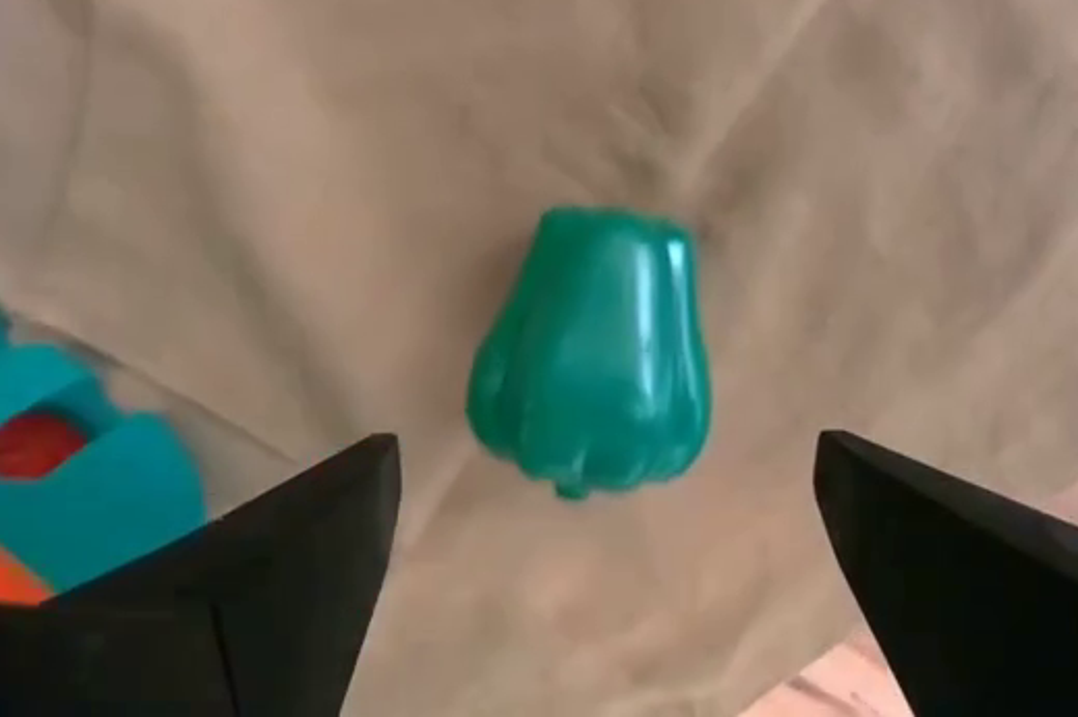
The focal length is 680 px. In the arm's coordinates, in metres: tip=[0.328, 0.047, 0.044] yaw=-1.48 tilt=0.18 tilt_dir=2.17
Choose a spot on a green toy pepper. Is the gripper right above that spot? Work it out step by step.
Green toy pepper: at (591, 355)
Spot straight below the gripper: (618, 429)
Offset right in the image ≈ -0.005 m
Offset up in the image ≈ 0.011 m
Image right, in the arm's axes = (cos(yaw), sin(yaw)) = (cos(-1.48), sin(-1.48)) = (0.091, -0.996)
Image up, in the arm's axes = (-sin(yaw), cos(yaw)) = (0.996, 0.091)
Move = offset right × image right + offset up × image up = -0.005 × (0.091, -0.996) + 0.011 × (0.996, 0.091) = (0.011, 0.006) m
New position = tip + move = (0.328, 0.047) + (0.011, 0.006) = (0.339, 0.053) m
Length of the move = √(0.011² + 0.006²) = 0.013 m
Lined up (within 0.02 m)? 0.013 < 0.02, so yes
